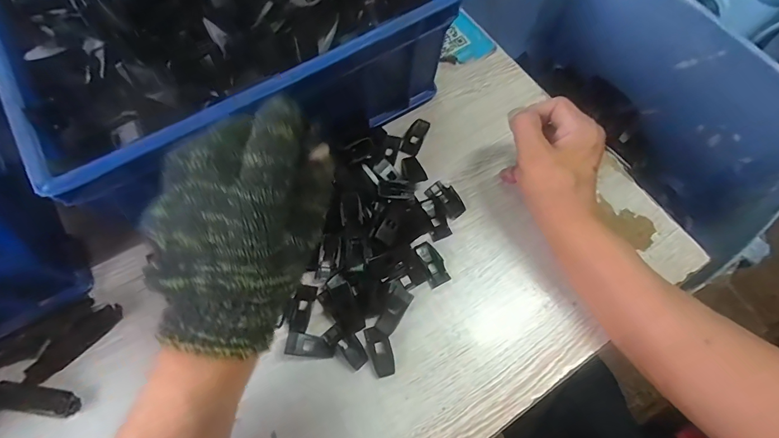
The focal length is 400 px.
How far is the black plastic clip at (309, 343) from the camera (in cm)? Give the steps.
Edge pixels: (285, 342), (335, 349)
True span ≈ 4.2 cm
Apparent span = √((335 − 285)² + (349 − 342)²) = 50 px
Distance = focal length × true span / apparent span = 400 × 4.2 / 50 = 33.6 cm
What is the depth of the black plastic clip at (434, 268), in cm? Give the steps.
Edge pixels: (423, 242), (441, 284)
True span ≈ 4.2 cm
Apparent span = √((441 − 423)² + (284 − 242)²) = 46 px
Distance = focal length × true span / apparent span = 400 × 4.2 / 46 = 36.5 cm
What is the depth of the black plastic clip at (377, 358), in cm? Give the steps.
Edge pixels: (372, 326), (388, 376)
True span ≈ 4.4 cm
Apparent span = √((388 − 372)² + (376 − 326)²) = 52 px
Distance = focal length × true span / apparent span = 400 × 4.4 / 52 = 33.8 cm
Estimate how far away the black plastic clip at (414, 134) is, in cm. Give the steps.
Edge pixels: (422, 119), (406, 154)
True span ≈ 4.0 cm
Apparent span = √((422 − 406)² + (154 − 119)²) = 38 px
Distance = focal length × true span / apparent span = 400 × 4.0 / 38 = 42.1 cm
